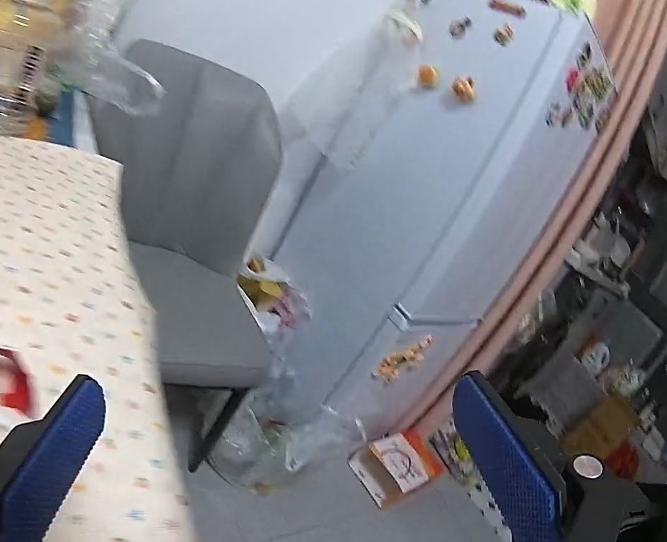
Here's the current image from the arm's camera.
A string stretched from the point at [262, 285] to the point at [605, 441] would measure 2.21 m.
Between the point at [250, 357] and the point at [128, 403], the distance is 0.61 m.
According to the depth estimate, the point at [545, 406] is 2.68 m from the camera.
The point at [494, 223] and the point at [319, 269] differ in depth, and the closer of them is the point at [494, 223].
